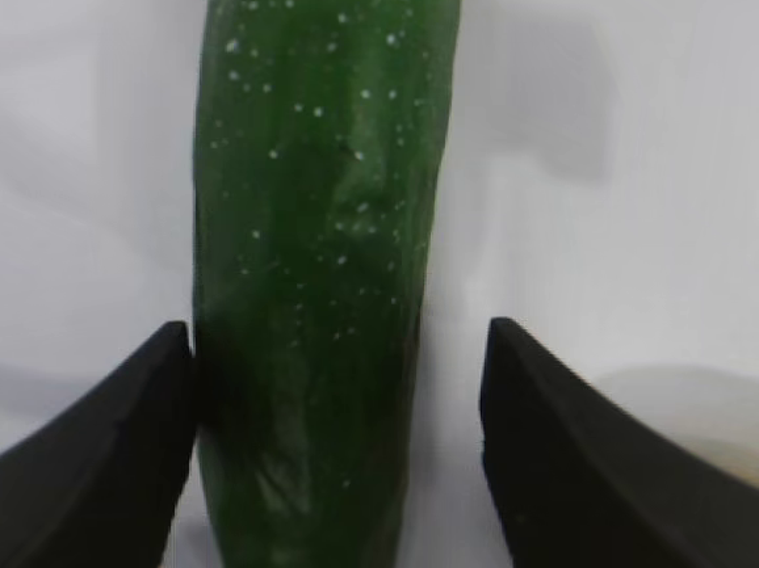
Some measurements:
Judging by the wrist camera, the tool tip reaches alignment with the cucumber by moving up.
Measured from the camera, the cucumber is 4 inches away.
